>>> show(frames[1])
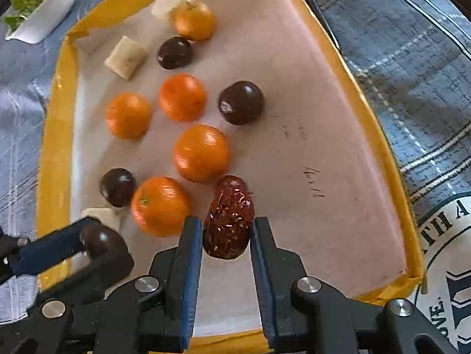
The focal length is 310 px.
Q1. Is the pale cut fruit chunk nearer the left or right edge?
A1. Left.

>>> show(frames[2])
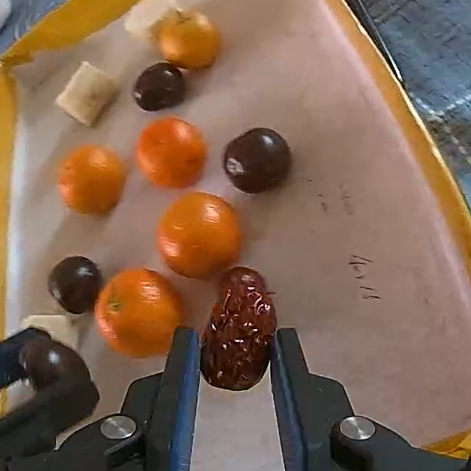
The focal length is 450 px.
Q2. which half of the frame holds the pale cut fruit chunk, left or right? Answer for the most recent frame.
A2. Left.

